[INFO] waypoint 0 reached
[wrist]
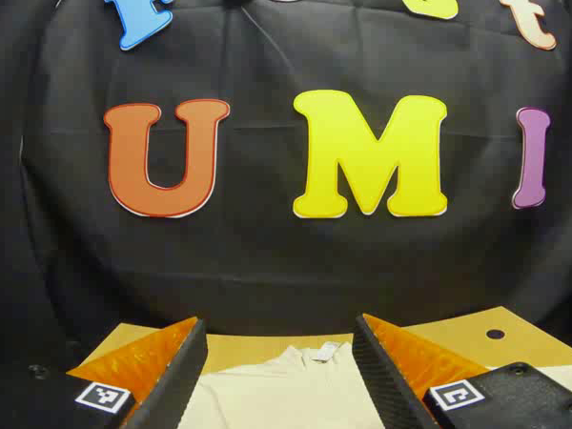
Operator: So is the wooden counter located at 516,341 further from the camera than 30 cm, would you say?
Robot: yes
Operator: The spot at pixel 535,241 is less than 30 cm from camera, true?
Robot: no
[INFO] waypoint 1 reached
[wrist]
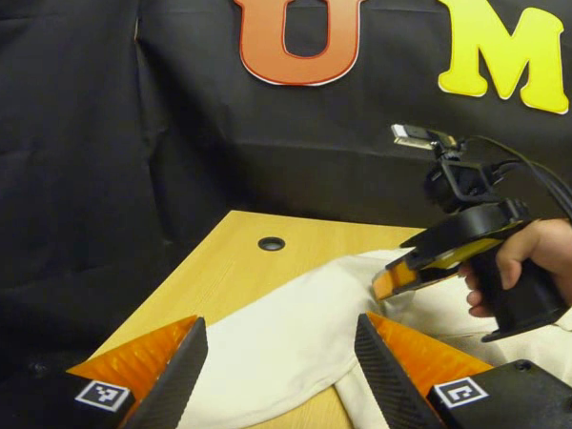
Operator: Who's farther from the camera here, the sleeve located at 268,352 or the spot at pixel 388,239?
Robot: The more distant is the spot at pixel 388,239.
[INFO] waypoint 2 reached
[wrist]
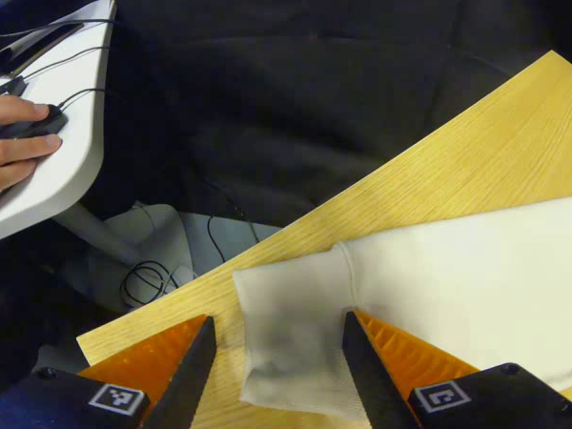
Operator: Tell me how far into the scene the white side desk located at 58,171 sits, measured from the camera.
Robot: Close to 21.8 cm.
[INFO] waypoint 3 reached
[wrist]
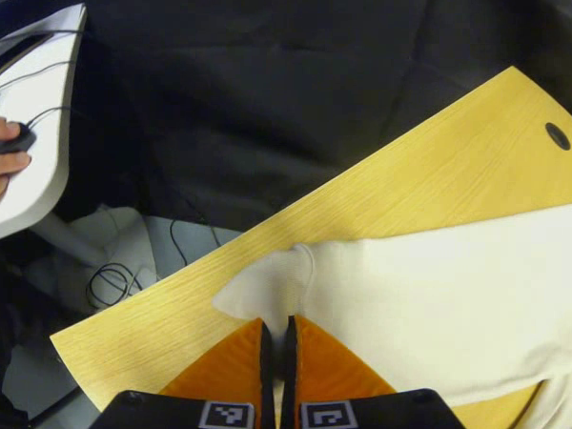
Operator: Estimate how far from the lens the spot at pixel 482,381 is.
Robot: Maybe 15.8 cm.
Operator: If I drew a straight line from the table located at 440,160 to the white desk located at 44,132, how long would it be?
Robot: Roughly 42.4 cm.
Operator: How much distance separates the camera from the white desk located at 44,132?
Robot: 25.4 cm from the camera.
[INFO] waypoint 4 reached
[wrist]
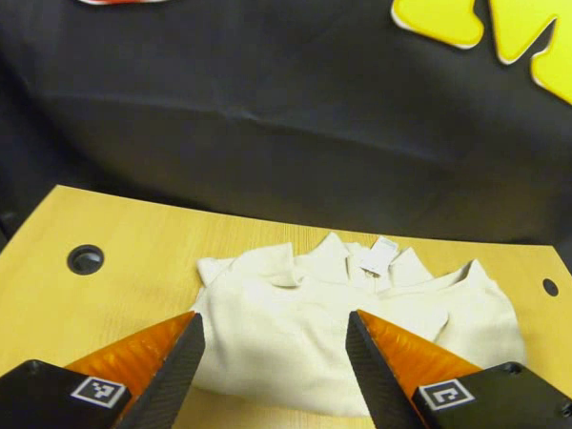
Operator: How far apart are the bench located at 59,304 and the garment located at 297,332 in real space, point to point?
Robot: Just about 27.2 cm.
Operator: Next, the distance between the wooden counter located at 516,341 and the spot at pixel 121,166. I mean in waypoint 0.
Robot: Around 105.7 cm, point to point.
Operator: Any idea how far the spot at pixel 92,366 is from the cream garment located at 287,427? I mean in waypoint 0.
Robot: Just about 42.8 cm.
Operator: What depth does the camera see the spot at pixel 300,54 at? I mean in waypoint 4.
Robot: The spot at pixel 300,54 sits about 31.1 cm away.
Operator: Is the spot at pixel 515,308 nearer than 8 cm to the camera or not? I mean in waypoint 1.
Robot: no
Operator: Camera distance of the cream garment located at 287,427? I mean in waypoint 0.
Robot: The camera is 36.7 cm from the cream garment located at 287,427.
